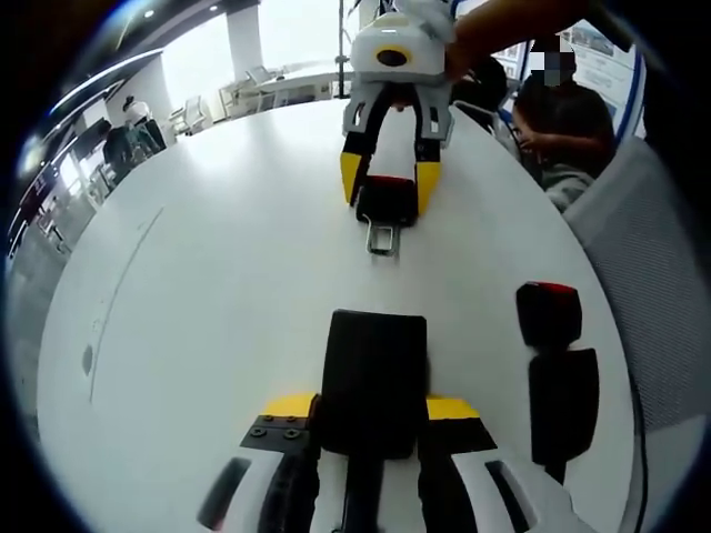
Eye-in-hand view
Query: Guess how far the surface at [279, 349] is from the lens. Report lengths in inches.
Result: About 5.5 inches
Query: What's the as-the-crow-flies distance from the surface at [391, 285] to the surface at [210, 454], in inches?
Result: About 6.9 inches
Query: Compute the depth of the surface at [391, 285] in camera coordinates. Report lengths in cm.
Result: About 16.4 centimeters
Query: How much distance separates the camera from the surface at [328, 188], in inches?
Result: About 9.0 inches
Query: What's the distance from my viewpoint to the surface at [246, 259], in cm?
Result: About 18.0 centimeters
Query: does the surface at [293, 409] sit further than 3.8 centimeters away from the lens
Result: Yes
